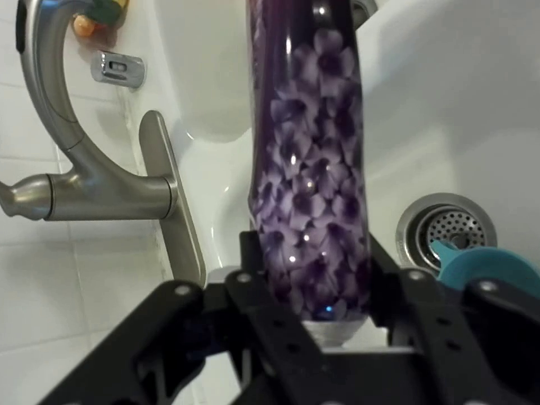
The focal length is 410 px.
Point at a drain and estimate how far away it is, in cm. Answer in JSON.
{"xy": [449, 225], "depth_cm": 44.8}
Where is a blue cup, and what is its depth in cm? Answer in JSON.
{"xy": [494, 268], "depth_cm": 39.9}
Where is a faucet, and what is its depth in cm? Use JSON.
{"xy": [110, 196], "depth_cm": 45.9}
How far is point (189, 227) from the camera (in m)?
0.494
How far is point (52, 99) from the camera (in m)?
0.373
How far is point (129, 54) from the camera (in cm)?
61.2
